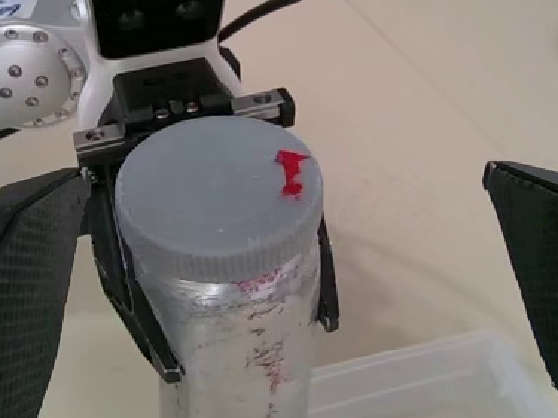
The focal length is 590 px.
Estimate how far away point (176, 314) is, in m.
0.127
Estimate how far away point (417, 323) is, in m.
0.307
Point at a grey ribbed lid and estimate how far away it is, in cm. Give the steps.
Pixel: (204, 210)
Endpoints: (116, 199), (322, 199)
Size in pixels = 322 − 116 = 206 px
Actual size ≈ 4.2 cm
Depth = focal length × actual size / size in pixels = 590 × 4.2 / 206 = 12.0 cm
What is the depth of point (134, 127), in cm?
17.8
